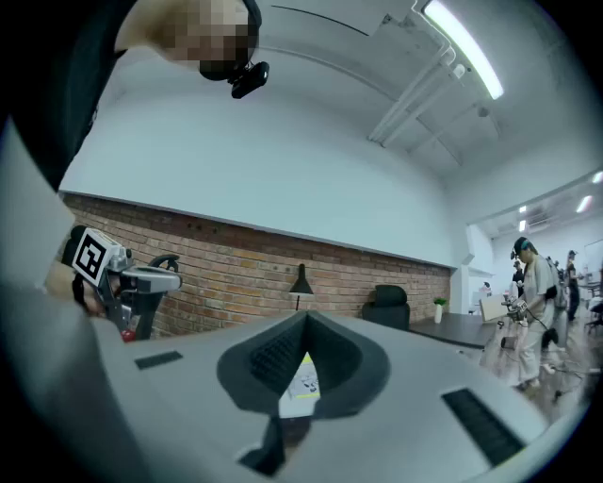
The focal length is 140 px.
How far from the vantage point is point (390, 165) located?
1419 mm

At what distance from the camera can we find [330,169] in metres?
1.104

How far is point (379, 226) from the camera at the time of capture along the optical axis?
113.5 cm

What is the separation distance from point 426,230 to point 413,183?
24.87 inches

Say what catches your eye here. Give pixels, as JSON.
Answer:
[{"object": "book", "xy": [304, 383]}]

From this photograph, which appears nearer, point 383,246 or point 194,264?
point 194,264

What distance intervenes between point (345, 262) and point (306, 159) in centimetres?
88.5

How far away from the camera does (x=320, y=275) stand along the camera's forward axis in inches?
40.87

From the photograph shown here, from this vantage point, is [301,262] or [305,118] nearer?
[301,262]

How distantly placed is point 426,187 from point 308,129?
1823mm

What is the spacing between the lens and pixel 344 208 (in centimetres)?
105.9

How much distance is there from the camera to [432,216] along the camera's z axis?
5.007 feet

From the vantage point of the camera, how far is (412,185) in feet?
4.897

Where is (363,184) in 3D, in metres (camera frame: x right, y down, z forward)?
(0.522, -0.502, 1.186)

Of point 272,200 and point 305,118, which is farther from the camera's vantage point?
point 305,118

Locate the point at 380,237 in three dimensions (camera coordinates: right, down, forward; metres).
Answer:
(0.628, -0.023, 1.114)

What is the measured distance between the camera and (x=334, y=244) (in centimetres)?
104.0

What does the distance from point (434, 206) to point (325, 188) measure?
5.963 ft
